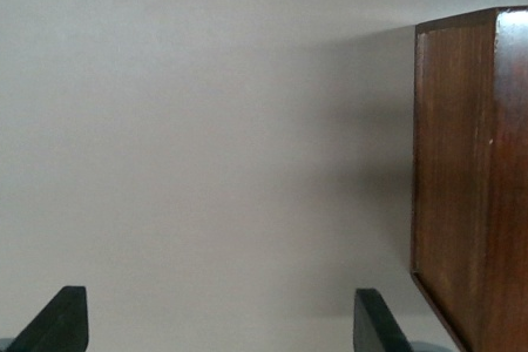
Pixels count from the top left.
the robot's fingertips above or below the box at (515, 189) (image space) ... below
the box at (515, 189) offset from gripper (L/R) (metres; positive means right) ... 0.246
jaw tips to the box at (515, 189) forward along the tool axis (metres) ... 0.236
